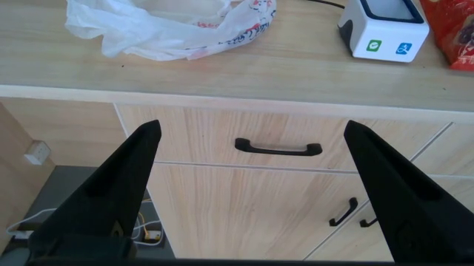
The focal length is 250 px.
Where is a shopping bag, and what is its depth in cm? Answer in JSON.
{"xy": [178, 26], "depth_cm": 28.1}
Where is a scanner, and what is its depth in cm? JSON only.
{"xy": [384, 29], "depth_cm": 35.1}
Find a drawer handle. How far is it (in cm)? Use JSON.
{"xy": [278, 152], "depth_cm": 35.4}
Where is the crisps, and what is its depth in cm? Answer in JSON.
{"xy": [455, 29], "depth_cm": 39.4}
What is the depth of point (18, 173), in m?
1.01
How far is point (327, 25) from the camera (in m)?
0.45
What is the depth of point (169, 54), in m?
0.31
